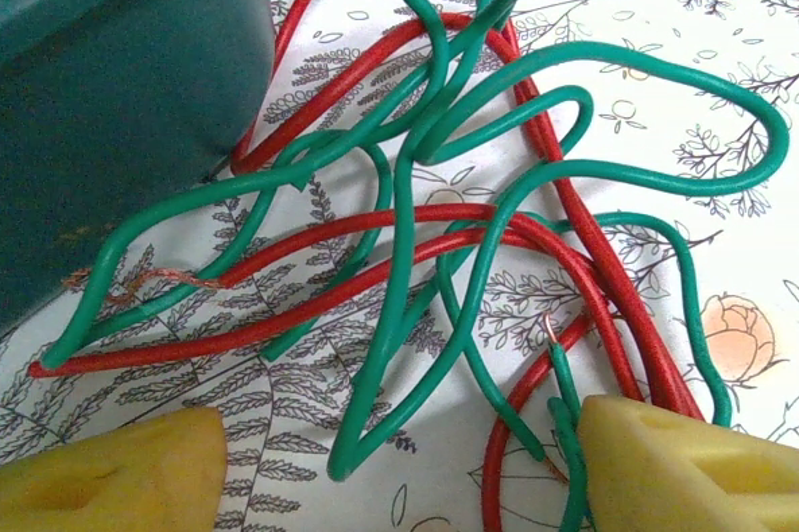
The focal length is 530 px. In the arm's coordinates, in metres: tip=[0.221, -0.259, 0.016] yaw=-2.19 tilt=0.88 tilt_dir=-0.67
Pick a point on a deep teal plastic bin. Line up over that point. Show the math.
Deep teal plastic bin: at (115, 32)
Going straight down, the gripper lands at: (401, 428)
Error right in the picture ≈ -0.037 m
Error up in the picture ≈ 0.042 m
Picture right, in the arm's axes = (cos(yaw), sin(yaw)) = (cos(-2.19), sin(-2.19)) = (-0.580, -0.814)
Picture up, in the arm's axes = (-sin(yaw), cos(yaw)) = (0.814, -0.580)
Move = error right * picture right + error up * picture up = -0.037 * (-0.580, -0.814) + 0.042 * (0.814, -0.580) = (0.056, 0.006) m
Goal = tip + move = (0.221, -0.259) + (0.056, 0.006) = (0.277, -0.253) m
Distance to move = sqrt(0.056^2 + 0.006^2) = 0.056 m
Lined up already (within 0.02 m)? 0.056 >= 0.02, so no
